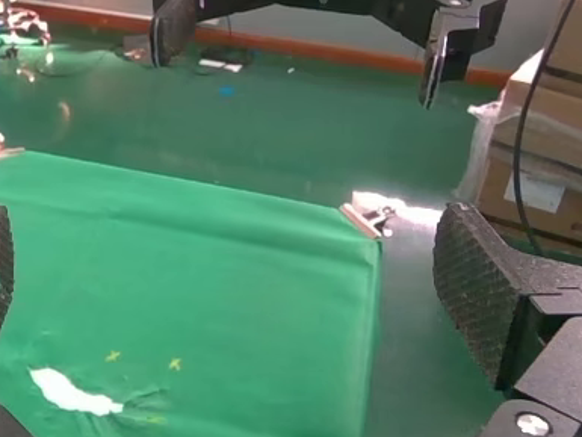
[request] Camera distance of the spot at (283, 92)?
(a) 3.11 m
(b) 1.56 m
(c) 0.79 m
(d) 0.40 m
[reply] (a) 3.11 m
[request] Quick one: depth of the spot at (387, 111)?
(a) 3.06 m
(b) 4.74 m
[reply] (a) 3.06 m
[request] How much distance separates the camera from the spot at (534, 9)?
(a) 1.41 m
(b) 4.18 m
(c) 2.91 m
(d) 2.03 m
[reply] (c) 2.91 m
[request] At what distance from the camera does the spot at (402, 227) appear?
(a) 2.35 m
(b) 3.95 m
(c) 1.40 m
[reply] (a) 2.35 m
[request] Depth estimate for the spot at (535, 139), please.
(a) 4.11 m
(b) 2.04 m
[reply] (b) 2.04 m
